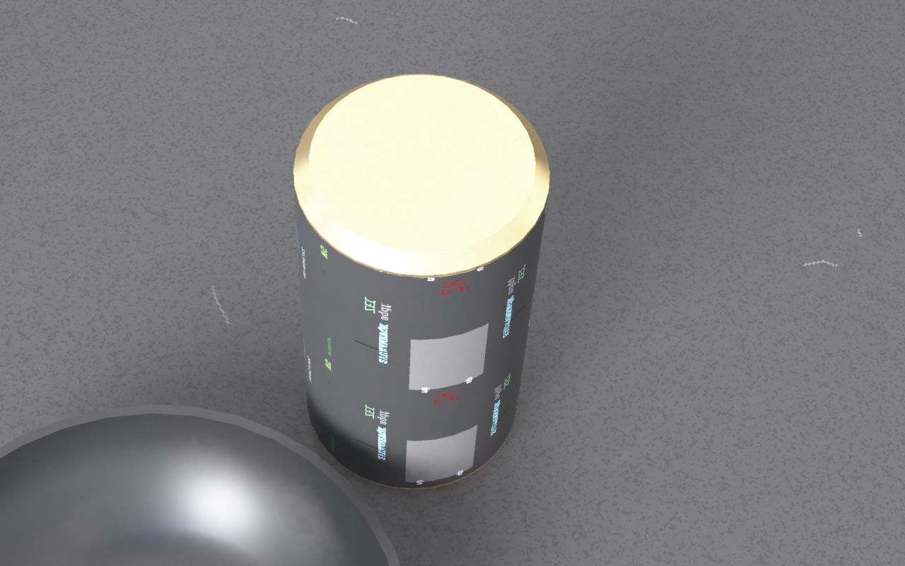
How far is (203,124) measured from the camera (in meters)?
0.584

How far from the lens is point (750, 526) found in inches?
19.83

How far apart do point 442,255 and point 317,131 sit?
0.163 ft

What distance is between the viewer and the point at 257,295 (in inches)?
21.41

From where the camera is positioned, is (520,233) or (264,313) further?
(264,313)

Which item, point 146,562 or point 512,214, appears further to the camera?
point 146,562

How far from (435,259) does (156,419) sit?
0.117m

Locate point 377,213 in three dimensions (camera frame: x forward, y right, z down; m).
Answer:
(0.413, -0.019, -0.017)

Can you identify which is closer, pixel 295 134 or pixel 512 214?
pixel 512 214

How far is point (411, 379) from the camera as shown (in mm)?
448

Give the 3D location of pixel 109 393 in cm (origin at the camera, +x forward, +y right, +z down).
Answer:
(52.1, -10.8, 3.5)

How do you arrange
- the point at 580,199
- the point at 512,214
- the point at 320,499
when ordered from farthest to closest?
1. the point at 580,199
2. the point at 320,499
3. the point at 512,214

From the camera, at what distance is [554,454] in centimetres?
51.5

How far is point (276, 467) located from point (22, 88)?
0.641 feet

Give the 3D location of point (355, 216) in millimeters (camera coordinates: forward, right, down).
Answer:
(412, -24, -17)

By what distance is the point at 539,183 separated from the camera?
42.2 centimetres

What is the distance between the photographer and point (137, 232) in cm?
55.6

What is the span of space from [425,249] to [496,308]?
35mm

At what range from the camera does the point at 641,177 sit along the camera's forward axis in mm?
579

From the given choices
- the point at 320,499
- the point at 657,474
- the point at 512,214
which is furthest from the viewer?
the point at 657,474

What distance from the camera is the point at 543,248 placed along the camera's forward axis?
1.836 feet

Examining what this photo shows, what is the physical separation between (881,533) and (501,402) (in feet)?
0.412
